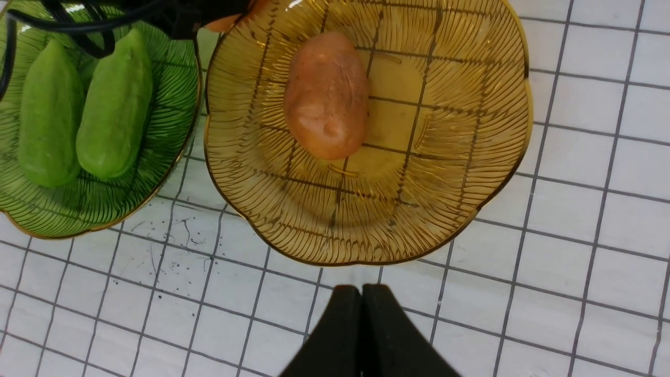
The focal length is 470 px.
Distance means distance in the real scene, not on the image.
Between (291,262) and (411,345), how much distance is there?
31.4cm

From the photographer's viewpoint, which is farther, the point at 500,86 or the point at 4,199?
the point at 4,199

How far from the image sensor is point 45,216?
0.43m

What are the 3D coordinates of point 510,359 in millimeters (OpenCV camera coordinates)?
(120, 118, 346)

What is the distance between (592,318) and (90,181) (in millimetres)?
438

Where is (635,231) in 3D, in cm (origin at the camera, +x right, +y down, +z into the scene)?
(20.5, 2.4, 33.7)

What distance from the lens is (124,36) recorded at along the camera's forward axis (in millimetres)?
405

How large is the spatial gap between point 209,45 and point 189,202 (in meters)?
0.14

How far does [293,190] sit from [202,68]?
0.14 meters

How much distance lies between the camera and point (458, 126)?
37.2cm

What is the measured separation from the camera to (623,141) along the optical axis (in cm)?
34.5

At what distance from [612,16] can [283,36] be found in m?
0.26

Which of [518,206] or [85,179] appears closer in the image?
[518,206]

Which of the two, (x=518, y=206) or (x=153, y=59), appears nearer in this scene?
(x=518, y=206)

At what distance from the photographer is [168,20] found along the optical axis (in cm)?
32.3

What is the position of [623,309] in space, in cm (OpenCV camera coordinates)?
(19.4, 7.9, 33.3)

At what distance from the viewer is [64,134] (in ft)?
1.38

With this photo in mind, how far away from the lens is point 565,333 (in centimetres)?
33.9

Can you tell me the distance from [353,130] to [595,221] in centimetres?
18.7

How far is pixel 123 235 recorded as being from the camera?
0.43 meters

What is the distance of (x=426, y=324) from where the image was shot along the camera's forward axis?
362 millimetres
